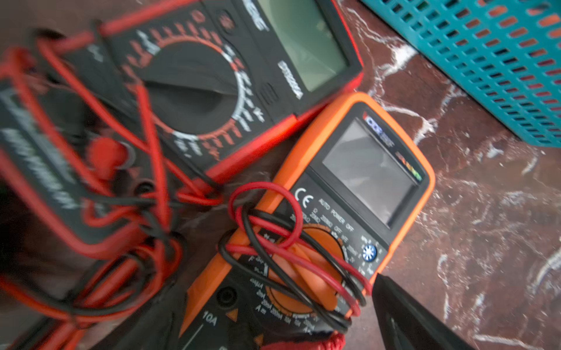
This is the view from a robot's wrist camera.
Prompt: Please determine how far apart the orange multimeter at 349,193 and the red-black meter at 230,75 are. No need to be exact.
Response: approx. 9 centimeters

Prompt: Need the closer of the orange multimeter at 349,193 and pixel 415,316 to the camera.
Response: pixel 415,316

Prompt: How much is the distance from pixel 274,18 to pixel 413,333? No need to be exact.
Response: approx. 15 centimeters

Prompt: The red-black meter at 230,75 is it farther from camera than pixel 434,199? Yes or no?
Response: no

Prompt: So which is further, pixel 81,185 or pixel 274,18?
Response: pixel 274,18

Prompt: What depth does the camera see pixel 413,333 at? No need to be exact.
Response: approx. 7 centimeters

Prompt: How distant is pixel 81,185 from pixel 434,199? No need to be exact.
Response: approx. 24 centimeters

